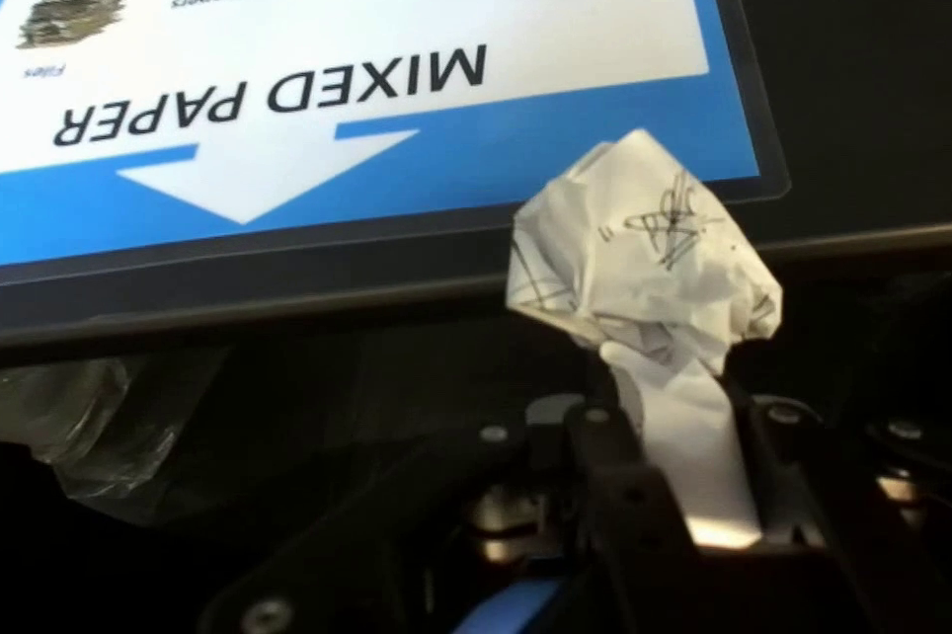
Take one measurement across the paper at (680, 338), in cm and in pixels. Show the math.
Physical size ≈ 4.0 cm
Endpoints: (619, 387), (767, 270)
Size in pixels = √((767 − 619)² + (387 − 270)²) = 189 px
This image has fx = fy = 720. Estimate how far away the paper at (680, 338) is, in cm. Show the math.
Depth = focal length × physical size / size in pixels = 720 × 4.0 / 189 = 15.2 cm
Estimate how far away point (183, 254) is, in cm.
20.5
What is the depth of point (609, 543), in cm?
8.7
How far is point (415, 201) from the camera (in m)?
0.20
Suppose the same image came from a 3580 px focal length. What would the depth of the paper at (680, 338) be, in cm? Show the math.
Depth = focal length × physical size / size in pixels = 3580 × 4.0 / 189 = 75.8 cm
